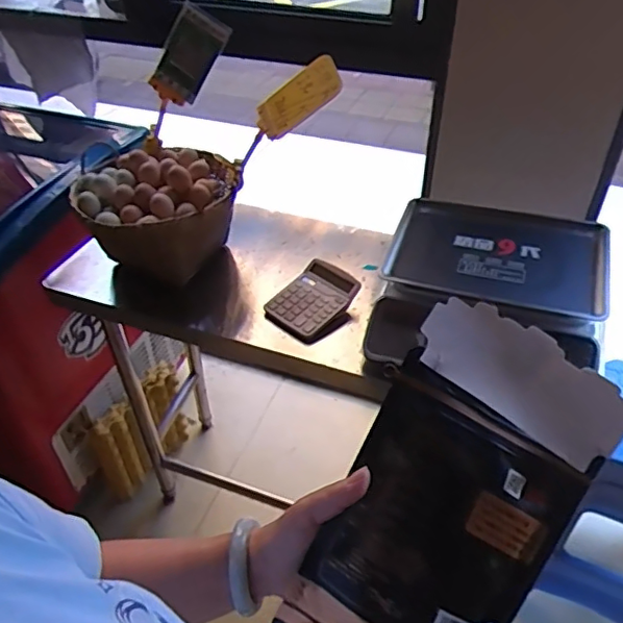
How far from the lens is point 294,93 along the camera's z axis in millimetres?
976

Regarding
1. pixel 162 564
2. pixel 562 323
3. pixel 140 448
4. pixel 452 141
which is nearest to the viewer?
pixel 162 564

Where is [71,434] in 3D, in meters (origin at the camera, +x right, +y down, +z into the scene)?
(-0.595, 0.306, 1.442)

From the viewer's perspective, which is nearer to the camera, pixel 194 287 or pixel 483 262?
pixel 483 262

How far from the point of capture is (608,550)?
4.841 feet

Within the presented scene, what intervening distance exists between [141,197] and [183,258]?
136 millimetres

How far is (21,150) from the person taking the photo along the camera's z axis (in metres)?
1.71

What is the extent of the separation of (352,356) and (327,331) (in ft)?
0.25

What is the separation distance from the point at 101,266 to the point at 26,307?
27.5cm

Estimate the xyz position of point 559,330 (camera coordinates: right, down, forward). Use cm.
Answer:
(36.7, 2.9, 86.1)

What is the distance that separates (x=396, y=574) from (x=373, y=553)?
20 mm

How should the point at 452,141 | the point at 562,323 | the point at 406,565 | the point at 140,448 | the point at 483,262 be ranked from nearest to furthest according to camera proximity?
the point at 406,565 → the point at 562,323 → the point at 483,262 → the point at 452,141 → the point at 140,448

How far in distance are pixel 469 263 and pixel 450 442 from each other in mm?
584

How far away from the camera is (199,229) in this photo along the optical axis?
40.40 inches

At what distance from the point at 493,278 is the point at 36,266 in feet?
3.12

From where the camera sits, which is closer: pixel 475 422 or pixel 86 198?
pixel 475 422

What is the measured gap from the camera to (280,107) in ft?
3.22

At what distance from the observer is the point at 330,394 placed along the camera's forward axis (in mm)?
1914

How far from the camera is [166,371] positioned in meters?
1.62

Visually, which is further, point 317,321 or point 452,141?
point 452,141

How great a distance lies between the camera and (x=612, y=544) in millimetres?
1472

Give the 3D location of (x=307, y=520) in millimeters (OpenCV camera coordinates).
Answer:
(-3, 151, 422)

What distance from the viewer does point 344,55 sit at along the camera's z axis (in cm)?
125.4
